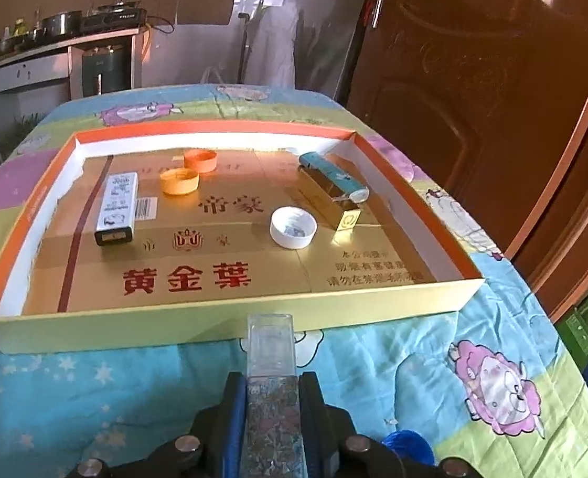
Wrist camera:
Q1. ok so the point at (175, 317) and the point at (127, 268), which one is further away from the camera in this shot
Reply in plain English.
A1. Comparing the point at (175, 317) with the point at (127, 268), the object at greater depth is the point at (127, 268).

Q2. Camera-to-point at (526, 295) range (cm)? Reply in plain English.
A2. Looking through the camera, the point at (526, 295) is about 24.7 centimeters away.

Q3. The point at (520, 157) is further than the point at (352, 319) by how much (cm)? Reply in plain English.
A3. With the point at (352, 319) set to zero depth, the point at (520, 157) sits at 31.4 centimeters.

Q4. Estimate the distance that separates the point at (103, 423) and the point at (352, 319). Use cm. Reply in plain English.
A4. Measured in 3D, the distance from the point at (103, 423) to the point at (352, 319) is 13.8 centimeters.

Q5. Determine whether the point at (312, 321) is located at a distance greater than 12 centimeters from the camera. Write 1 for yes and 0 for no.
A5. 1

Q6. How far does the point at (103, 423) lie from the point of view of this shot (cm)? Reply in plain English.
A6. The point at (103, 423) appears at a camera distance of 10.6 centimeters.

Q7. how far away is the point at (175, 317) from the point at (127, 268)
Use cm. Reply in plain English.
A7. The segment joining the point at (127, 268) and the point at (175, 317) has a length of 6.8 centimeters.

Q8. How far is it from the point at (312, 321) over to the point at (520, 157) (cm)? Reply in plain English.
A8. Measured point to point, the point at (312, 321) and the point at (520, 157) are 56.7 centimeters apart.

